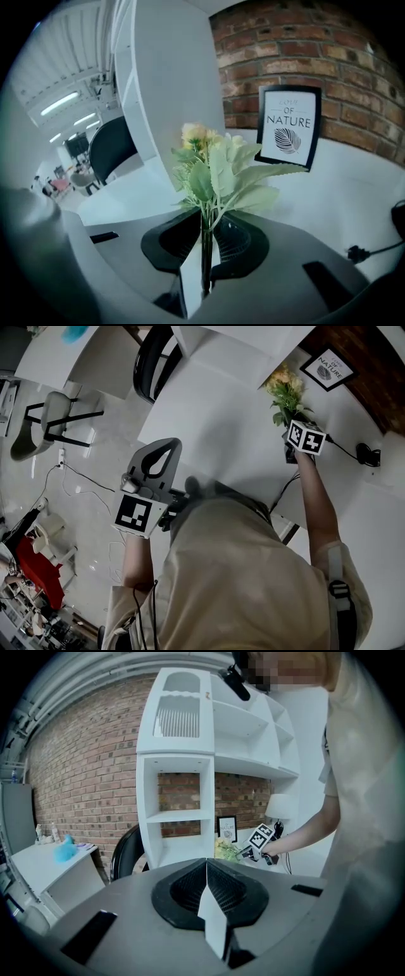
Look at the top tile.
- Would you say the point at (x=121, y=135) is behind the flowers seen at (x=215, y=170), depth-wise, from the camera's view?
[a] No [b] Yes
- b
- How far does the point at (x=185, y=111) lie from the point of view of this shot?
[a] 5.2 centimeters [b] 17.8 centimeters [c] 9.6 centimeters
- b
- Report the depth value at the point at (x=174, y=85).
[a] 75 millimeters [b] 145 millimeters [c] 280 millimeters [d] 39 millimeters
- b
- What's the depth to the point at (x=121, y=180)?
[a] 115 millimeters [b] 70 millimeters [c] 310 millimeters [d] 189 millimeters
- c
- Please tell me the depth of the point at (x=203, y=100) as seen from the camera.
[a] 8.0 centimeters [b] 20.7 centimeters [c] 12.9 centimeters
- b
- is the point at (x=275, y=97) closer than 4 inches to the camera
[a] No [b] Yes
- a
